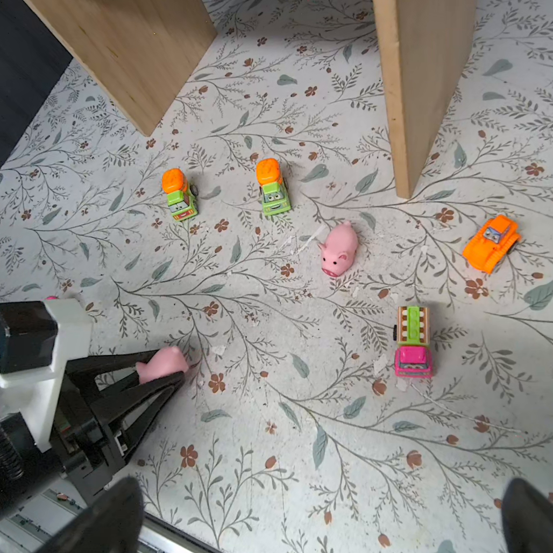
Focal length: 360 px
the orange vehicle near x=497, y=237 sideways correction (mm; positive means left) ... -146
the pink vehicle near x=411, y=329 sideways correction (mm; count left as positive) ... -72
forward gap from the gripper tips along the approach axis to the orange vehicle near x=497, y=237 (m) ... 0.22
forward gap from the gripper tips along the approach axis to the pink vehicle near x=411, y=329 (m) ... 0.18
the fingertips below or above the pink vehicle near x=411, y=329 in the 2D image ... below
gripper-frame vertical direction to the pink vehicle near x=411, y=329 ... down
